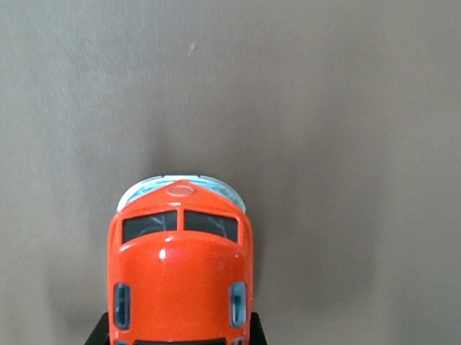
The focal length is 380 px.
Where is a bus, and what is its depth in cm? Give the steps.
Location: (179, 237)
Edge pixels: (108, 296), (252, 296)
Span in the image = 252 - 108 = 144 px
Actual span: about 4.5 cm
Distance = focal length * actual span / span in the image = 380 * 4.5 / 144 = 11.9 cm
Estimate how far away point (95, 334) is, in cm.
13.9
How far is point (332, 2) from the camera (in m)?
0.15
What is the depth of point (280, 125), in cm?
15.7
